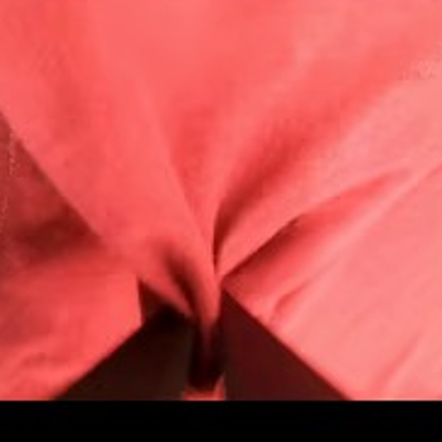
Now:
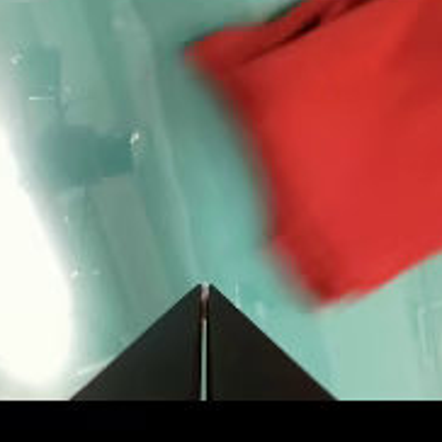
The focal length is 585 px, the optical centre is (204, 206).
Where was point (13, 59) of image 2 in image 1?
out of view
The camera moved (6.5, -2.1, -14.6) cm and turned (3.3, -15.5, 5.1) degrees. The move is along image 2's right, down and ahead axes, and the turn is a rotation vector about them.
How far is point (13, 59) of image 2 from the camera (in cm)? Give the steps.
Match in image 1: out of view, so can't triangulate
Estimated depth ≈ 31.7 cm
